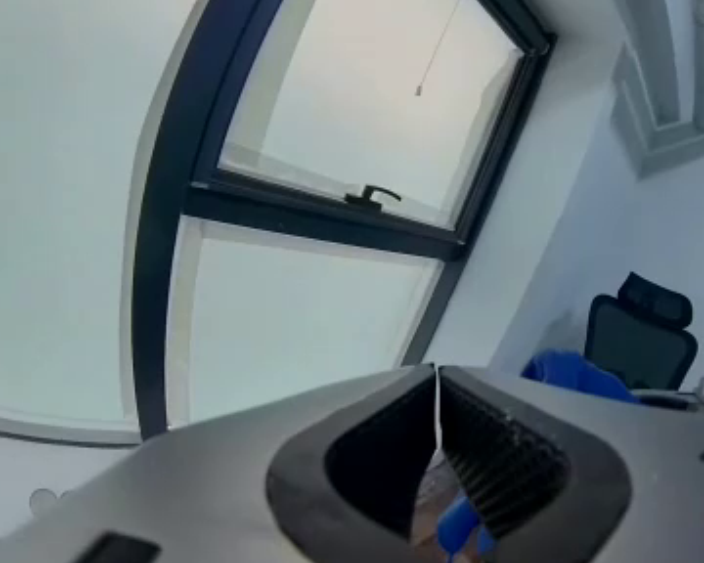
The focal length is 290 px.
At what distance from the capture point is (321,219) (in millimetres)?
711

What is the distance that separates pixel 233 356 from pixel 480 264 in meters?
0.827

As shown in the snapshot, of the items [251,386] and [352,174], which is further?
[251,386]

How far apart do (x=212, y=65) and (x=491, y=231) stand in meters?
0.898

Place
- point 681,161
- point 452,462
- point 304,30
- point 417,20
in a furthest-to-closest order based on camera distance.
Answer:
point 681,161 → point 417,20 → point 304,30 → point 452,462

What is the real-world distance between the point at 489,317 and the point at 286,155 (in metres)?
0.783

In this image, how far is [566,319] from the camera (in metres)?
1.488

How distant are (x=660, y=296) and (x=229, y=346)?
1626 mm

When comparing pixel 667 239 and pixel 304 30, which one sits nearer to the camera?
pixel 304 30

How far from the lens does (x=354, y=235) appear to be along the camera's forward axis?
2.552 ft

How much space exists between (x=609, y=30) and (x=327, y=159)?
0.976 m

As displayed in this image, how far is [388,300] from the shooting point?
1.050 meters

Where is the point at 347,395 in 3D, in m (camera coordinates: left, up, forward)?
(0.002, -0.035, 0.092)

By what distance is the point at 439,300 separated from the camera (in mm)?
1082

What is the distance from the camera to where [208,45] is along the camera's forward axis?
1.305 ft

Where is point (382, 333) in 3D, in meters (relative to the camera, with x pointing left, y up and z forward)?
(-0.109, -0.196, 1.125)

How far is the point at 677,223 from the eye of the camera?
3.132 feet

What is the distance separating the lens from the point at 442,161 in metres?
0.856

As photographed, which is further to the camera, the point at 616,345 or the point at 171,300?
the point at 616,345

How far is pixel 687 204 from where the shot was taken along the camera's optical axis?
0.896 m

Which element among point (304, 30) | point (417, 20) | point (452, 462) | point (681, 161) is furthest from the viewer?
point (681, 161)

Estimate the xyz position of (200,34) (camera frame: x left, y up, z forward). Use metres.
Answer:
(0.281, 0.382, 0.381)

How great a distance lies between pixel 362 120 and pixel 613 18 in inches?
32.79
